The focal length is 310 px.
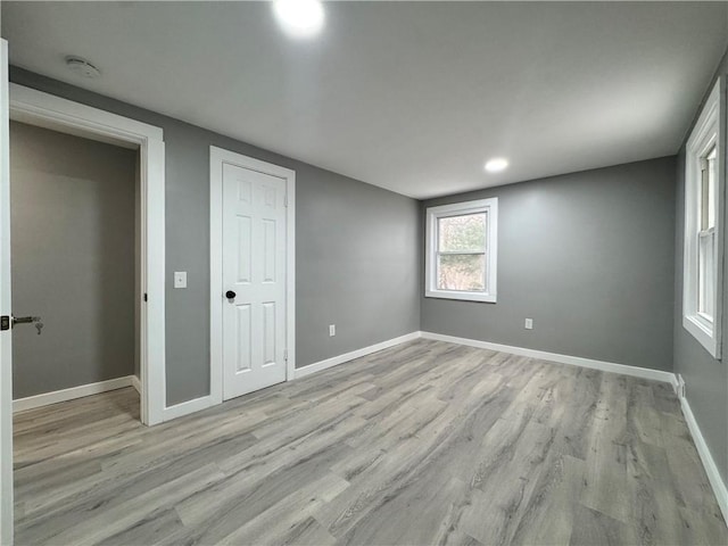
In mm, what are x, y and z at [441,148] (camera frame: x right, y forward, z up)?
(724, 2865, 1157)

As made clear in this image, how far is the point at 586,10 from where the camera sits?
1344mm

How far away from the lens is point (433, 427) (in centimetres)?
224

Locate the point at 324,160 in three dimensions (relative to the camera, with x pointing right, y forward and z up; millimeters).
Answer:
(-412, 3240, 1177)

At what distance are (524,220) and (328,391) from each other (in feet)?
10.5

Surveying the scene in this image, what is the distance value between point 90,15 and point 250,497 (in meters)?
2.39

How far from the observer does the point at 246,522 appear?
1.40 metres

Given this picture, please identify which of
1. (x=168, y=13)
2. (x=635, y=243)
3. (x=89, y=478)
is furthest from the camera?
(x=635, y=243)

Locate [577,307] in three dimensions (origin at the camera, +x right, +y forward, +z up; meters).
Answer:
(2.50, 3.61, -0.41)

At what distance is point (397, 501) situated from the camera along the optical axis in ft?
5.02

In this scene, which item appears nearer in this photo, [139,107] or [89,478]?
[89,478]

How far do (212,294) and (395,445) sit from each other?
184 centimetres

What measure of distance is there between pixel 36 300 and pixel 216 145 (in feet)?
6.54

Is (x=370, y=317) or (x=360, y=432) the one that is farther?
(x=370, y=317)

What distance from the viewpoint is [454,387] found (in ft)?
9.71

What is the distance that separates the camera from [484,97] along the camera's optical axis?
2010 millimetres

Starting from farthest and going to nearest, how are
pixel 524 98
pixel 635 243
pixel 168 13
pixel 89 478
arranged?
pixel 635 243, pixel 524 98, pixel 89 478, pixel 168 13

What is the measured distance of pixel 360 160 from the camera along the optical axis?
3.23 m

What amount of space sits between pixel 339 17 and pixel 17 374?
3509 mm

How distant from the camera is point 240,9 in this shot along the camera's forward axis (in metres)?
1.35

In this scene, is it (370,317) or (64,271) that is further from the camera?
(370,317)

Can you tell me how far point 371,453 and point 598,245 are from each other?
3.35 m

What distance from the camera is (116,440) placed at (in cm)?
205
